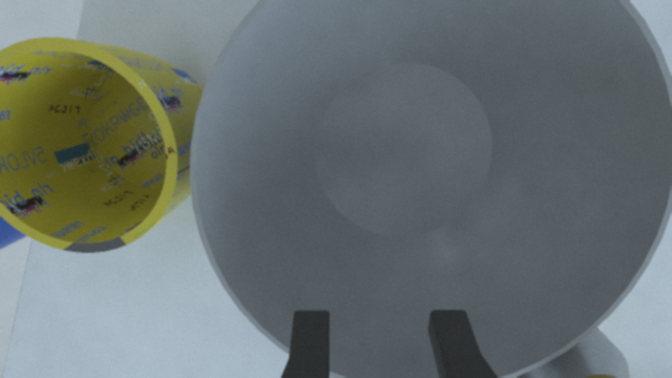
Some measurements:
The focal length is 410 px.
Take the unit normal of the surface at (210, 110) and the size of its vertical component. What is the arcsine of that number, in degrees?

approx. 3 degrees

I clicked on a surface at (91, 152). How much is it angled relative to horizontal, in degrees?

approx. 80 degrees

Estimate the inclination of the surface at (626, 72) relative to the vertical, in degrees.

approx. 8 degrees

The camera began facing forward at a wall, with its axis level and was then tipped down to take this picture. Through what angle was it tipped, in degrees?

approx. 75 degrees

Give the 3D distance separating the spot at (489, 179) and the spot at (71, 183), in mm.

approx. 203 mm

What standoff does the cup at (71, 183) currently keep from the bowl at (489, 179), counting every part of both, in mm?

approx. 7 mm

